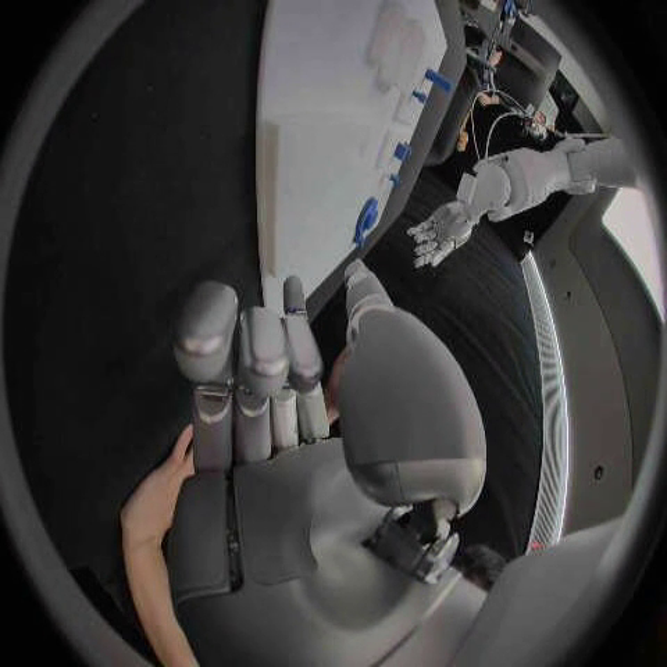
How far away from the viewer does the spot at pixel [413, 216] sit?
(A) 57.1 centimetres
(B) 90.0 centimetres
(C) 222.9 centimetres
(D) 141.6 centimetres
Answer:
(D) 141.6 centimetres
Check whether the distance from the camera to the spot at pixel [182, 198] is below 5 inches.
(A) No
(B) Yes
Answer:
(B) Yes
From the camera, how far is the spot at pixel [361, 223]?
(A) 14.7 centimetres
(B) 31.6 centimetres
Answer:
(B) 31.6 centimetres
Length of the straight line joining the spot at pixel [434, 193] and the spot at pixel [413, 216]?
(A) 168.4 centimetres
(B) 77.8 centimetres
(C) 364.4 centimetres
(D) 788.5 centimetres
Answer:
(B) 77.8 centimetres
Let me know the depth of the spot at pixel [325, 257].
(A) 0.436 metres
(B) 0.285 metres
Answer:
(B) 0.285 metres
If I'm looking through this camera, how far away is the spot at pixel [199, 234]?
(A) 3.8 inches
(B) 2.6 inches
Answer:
(A) 3.8 inches
